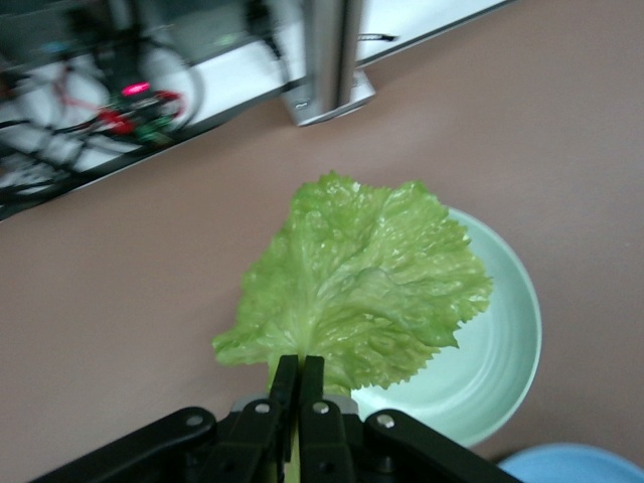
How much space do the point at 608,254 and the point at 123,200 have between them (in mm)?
446

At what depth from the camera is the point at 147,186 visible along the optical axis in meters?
0.361

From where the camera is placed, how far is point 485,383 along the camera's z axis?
12.18 inches

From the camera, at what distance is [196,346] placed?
325 mm

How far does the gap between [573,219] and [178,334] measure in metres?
0.369

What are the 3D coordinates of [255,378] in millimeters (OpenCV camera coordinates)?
(-57, 109, 319)

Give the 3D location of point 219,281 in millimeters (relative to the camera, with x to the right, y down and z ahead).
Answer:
(-92, 31, 339)

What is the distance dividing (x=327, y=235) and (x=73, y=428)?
0.915ft

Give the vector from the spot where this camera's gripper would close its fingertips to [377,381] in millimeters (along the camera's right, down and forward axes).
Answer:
(35, 1, 16)

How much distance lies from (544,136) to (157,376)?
0.419 metres

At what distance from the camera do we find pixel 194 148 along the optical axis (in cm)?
37.2

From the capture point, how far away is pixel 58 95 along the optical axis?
0.358 m

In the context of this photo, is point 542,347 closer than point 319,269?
No

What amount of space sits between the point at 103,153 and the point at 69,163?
0.029m

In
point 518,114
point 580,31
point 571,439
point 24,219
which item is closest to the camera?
point 571,439

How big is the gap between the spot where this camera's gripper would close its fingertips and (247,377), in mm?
170

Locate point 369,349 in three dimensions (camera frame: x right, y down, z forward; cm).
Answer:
(2.0, 4.7, 17.6)

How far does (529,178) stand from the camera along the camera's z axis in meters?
0.369

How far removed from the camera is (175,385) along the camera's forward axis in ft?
1.039

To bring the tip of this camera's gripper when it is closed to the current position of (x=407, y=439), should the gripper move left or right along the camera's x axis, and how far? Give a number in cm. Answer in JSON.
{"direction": "right", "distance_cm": 3.2}

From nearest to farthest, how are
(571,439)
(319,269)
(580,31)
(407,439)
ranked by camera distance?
(407,439) → (319,269) → (571,439) → (580,31)

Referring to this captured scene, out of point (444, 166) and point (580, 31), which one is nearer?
point (444, 166)

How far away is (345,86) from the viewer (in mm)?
346

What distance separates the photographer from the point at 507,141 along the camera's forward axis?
37.9 centimetres

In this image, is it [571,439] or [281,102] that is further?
[281,102]

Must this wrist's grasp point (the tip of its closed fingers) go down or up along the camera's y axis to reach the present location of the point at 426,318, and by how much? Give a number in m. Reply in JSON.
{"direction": "up", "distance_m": 0.030}

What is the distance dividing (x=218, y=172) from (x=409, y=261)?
0.802 feet
